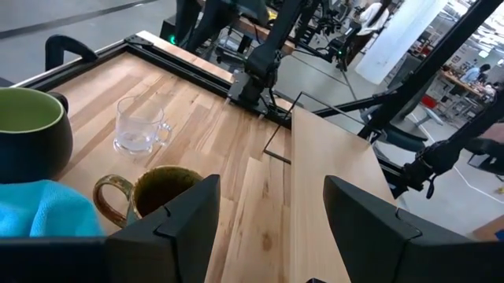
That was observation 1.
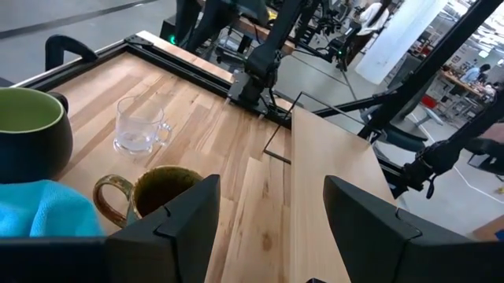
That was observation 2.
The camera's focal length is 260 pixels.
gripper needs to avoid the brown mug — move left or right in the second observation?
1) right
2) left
1)
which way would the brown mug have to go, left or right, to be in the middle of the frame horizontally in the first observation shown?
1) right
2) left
1)
